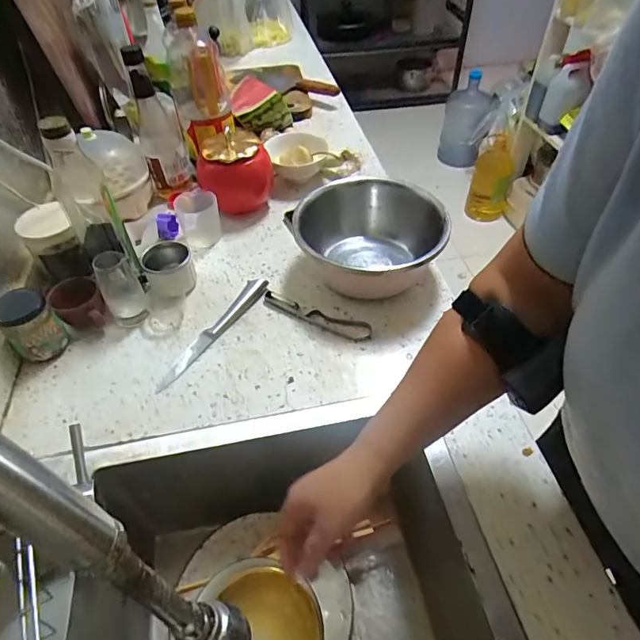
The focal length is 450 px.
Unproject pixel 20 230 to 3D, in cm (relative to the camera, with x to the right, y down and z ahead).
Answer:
(-40.6, -12.1, 61.4)

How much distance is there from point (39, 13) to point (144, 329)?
0.499 metres

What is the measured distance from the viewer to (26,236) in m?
0.614

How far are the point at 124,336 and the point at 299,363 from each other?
0.806 feet

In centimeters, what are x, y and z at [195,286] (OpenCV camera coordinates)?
(-18.7, -5.1, 68.1)

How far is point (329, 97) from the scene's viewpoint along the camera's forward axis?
1.105 metres

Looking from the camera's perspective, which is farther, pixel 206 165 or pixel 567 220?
pixel 206 165

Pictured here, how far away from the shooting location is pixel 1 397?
53.6cm

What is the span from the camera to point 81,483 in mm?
421

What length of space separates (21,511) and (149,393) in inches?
16.09

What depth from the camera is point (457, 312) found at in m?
0.391

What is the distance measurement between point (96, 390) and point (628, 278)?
556 millimetres

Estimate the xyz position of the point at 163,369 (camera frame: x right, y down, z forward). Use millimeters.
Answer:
(-201, 63, 582)

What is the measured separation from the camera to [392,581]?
1.857ft

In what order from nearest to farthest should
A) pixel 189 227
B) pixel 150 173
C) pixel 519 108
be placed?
pixel 189 227, pixel 150 173, pixel 519 108

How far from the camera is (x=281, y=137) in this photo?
0.861 m

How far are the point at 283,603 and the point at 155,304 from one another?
400mm

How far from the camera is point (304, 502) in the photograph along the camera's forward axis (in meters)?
0.390

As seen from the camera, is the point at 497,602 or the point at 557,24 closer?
the point at 497,602

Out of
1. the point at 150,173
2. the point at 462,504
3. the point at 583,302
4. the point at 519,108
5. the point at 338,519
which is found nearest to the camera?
the point at 583,302

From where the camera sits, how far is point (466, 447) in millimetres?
498

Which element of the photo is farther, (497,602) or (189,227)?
(189,227)

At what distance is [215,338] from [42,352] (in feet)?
0.704
